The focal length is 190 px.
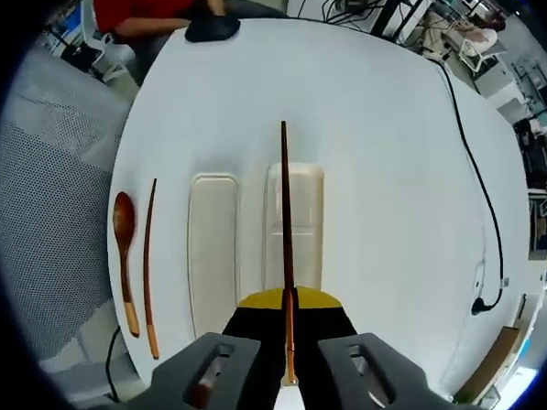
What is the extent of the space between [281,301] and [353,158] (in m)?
0.171

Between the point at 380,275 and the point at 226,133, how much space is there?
235 millimetres

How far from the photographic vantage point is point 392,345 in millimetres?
171

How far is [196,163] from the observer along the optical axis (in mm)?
196

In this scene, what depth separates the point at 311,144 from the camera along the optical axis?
0.660ft

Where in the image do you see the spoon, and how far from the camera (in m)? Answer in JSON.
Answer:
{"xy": [123, 260], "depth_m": 0.174}

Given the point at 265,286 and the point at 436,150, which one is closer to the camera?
the point at 265,286

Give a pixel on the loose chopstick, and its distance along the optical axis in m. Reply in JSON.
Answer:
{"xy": [147, 264], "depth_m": 0.181}

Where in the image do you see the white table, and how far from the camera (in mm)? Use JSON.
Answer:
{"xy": [395, 172], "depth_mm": 200}

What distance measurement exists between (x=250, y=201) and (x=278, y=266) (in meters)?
0.070

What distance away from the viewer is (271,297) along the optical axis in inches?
3.79

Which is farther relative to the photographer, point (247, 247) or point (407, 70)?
point (407, 70)

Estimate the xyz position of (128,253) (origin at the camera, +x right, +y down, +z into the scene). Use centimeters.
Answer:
(-17.7, 5.8, 18.2)

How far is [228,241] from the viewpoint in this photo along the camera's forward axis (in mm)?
186

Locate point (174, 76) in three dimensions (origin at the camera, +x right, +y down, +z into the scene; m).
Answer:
(-0.151, -0.189, 0.213)

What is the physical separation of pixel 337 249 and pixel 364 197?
6.4cm

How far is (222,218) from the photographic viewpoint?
18.9 cm

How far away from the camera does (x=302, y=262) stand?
0.181 meters

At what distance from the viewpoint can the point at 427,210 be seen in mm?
195
